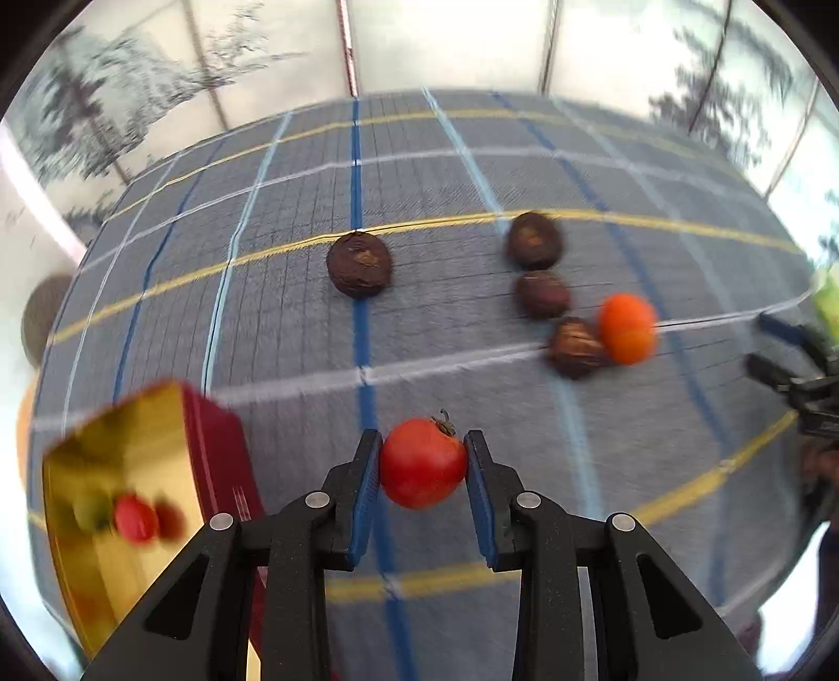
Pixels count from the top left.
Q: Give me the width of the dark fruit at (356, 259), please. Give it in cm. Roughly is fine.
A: Somewhere near 4 cm.
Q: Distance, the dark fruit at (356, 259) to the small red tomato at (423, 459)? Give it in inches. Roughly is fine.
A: Best guess: 5 in.
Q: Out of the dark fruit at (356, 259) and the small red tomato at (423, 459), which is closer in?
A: The small red tomato is closest.
